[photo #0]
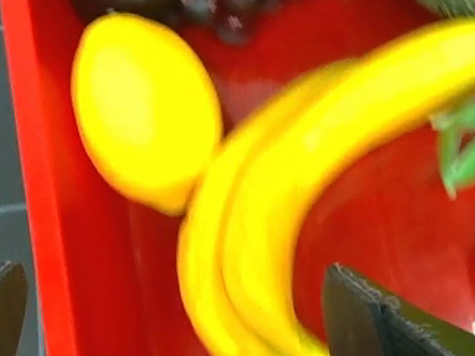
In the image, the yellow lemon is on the left.
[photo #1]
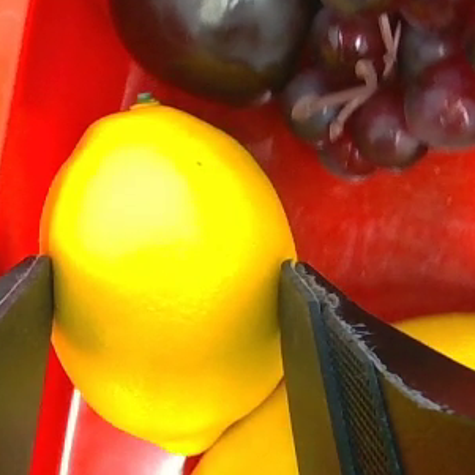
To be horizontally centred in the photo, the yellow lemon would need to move right.
